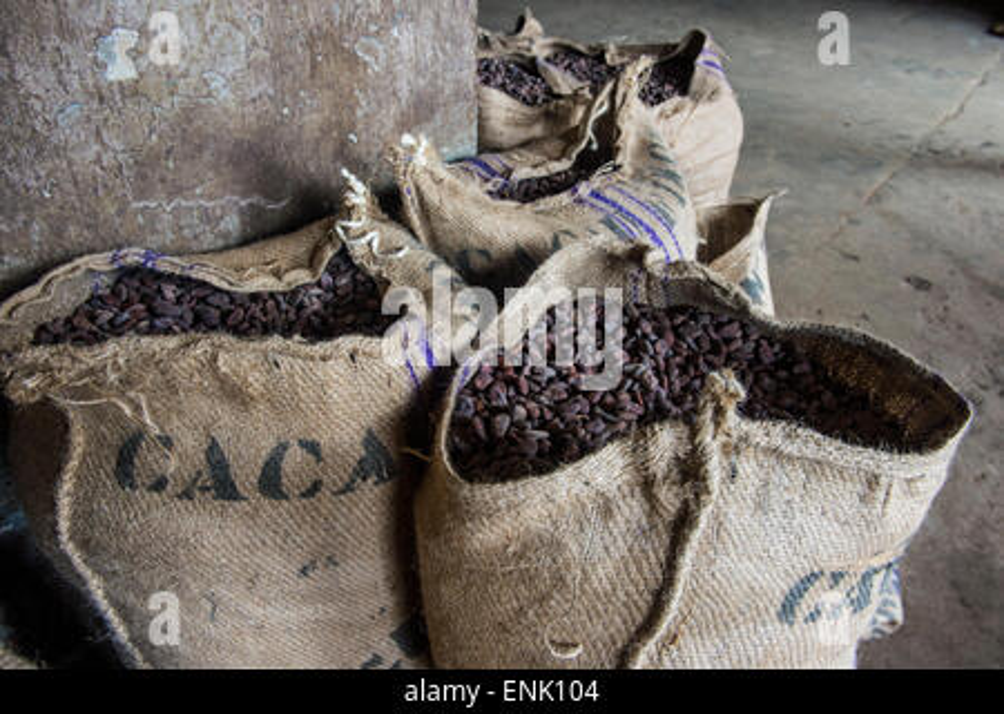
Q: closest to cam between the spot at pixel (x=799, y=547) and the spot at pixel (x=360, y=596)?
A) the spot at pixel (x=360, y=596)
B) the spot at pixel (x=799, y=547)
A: B
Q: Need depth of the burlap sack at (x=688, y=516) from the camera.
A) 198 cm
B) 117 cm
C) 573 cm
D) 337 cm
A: B
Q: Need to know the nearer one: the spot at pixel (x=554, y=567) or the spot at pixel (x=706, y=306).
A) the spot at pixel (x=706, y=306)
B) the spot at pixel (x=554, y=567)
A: B
